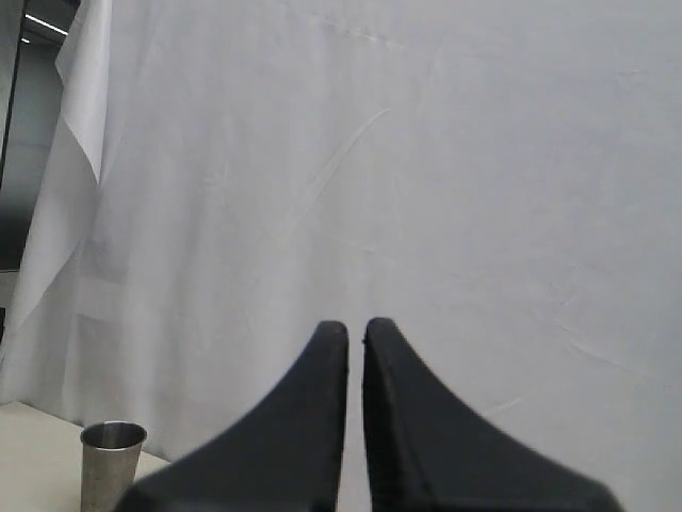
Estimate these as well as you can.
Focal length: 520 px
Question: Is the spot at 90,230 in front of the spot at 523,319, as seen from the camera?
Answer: No.

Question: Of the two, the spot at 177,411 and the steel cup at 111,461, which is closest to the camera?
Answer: The steel cup at 111,461.

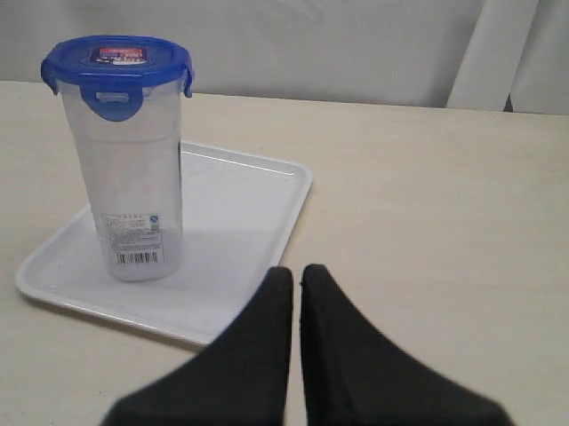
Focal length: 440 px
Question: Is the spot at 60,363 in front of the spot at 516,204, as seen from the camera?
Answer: Yes.

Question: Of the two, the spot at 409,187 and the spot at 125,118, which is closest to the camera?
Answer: The spot at 125,118.

